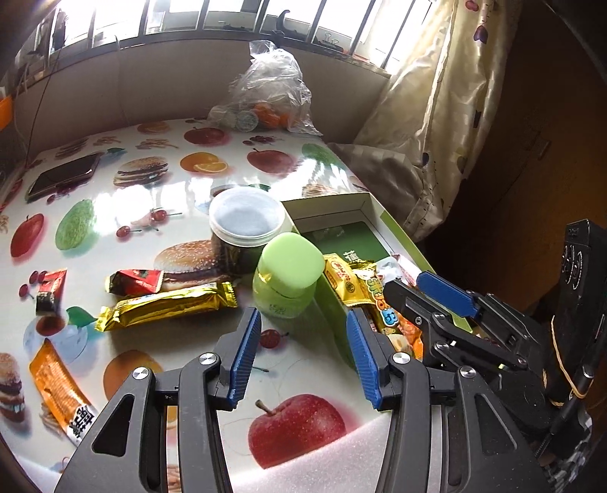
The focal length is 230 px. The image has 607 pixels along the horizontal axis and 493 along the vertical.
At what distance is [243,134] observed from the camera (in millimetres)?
423

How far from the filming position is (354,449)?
0.473 feet

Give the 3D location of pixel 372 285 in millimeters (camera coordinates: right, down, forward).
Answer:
(73, 32, 233)

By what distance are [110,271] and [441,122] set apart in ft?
2.51

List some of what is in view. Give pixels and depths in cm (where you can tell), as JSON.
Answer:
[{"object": "white lid", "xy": [246, 224], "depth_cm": 19.4}, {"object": "orange packet", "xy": [57, 383]}, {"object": "phone", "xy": [64, 176]}, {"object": "green-capped bottle", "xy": [288, 281], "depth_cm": 16.8}, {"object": "clear plastic bag", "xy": [265, 91]}, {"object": "gold bar", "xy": [167, 307], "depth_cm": 16.8}]

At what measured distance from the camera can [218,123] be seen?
1.341ft

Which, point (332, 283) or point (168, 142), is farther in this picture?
point (168, 142)

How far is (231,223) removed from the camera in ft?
0.62

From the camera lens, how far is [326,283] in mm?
209

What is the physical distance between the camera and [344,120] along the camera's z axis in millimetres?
646

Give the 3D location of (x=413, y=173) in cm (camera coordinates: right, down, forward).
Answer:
(32.4, -23.8, 59.5)

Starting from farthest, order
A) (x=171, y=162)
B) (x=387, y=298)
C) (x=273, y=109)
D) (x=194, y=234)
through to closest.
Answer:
(x=273, y=109), (x=171, y=162), (x=194, y=234), (x=387, y=298)

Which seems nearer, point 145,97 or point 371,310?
point 371,310

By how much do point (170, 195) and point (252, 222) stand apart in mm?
160

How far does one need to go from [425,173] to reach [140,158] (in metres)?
0.68

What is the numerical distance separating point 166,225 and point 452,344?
0.29 metres

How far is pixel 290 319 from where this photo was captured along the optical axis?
0.706 feet

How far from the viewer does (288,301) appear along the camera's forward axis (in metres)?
0.18
